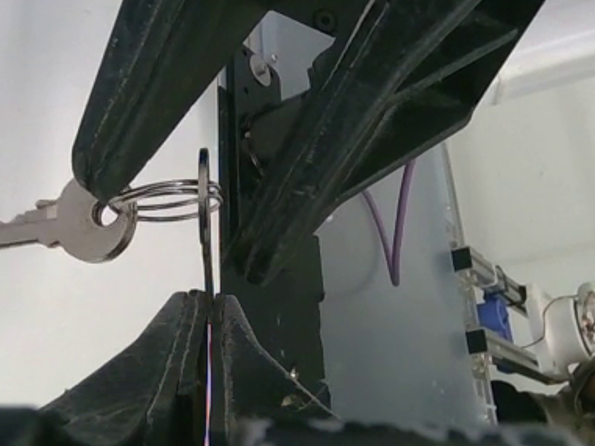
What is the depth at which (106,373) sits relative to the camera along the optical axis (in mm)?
90

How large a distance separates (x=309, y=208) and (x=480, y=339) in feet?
2.658

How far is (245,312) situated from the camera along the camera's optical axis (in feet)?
1.444

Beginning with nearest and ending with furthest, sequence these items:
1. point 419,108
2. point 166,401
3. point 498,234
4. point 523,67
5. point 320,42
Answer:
1. point 166,401
2. point 419,108
3. point 523,67
4. point 320,42
5. point 498,234

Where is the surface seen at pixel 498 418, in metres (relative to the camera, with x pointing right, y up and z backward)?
(0.288, -0.283, -0.909)

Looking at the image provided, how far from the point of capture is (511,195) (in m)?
2.524

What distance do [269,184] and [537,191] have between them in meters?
2.563

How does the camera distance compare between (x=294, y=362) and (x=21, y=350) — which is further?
(x=294, y=362)

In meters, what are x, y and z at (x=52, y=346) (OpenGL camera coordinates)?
(-0.124, -0.063, -0.297)

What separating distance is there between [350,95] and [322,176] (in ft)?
0.044

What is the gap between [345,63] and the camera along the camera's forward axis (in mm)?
99

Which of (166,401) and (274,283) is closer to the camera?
(166,401)

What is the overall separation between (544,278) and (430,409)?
191.2 cm

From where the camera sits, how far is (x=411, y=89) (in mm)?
112

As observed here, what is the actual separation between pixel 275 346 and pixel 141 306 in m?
0.134

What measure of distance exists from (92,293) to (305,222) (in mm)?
258

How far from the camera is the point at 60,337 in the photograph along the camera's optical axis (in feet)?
0.993

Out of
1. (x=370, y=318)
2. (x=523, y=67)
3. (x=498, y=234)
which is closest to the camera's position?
(x=523, y=67)

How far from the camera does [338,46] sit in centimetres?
10.0

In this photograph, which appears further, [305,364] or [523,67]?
[305,364]

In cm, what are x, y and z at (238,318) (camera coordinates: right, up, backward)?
(-1.2, -1.9, -12.1)

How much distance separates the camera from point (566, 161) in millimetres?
2461

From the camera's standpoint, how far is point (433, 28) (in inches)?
3.89
